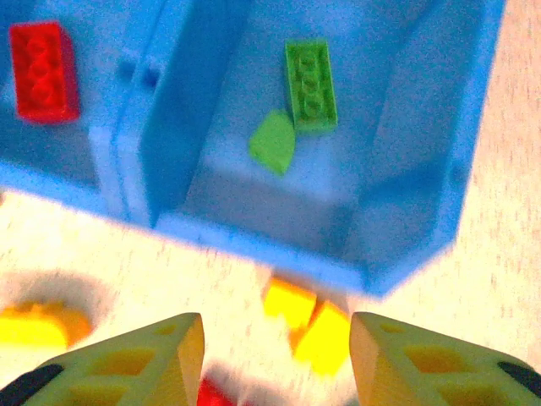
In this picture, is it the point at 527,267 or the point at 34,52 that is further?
the point at 527,267

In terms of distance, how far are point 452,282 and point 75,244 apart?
0.28 metres

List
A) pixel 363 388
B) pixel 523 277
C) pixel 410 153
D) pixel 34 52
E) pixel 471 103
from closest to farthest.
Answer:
pixel 363 388 < pixel 471 103 < pixel 410 153 < pixel 34 52 < pixel 523 277

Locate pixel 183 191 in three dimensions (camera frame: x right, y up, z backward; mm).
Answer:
(-61, 10, -227)

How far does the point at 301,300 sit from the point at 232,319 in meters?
0.06

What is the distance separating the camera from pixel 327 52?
0.24 m

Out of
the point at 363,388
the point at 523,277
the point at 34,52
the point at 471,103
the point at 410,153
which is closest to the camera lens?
the point at 363,388

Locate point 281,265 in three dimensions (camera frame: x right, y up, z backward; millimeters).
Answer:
(5, -34, -194)

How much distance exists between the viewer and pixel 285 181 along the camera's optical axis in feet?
0.82

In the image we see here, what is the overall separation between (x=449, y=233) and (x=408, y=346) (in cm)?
9.1

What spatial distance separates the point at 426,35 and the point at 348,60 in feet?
0.21

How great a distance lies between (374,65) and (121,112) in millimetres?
209

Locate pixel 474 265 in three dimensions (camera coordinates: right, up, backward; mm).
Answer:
(160, -46, -258)

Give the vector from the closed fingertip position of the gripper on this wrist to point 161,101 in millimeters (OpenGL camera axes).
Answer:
(-50, 81, -52)

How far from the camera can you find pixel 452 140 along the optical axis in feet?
0.50

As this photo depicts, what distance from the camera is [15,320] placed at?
202mm

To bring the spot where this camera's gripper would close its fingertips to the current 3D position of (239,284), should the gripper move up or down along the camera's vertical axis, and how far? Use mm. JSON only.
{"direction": "down", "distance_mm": 23}

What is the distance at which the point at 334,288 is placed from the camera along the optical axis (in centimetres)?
24.8

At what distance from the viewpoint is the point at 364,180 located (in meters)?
0.26

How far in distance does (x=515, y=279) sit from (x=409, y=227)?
0.16 meters

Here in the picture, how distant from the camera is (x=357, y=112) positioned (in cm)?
26.1

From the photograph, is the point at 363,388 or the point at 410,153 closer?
the point at 363,388

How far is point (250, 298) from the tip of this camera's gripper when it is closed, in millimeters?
155

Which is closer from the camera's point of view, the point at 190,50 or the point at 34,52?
the point at 190,50

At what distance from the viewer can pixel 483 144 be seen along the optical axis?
0.885ft

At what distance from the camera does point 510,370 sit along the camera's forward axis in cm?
6.0

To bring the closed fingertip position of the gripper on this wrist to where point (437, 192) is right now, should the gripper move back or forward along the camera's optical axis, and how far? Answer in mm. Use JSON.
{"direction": "forward", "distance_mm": 59}
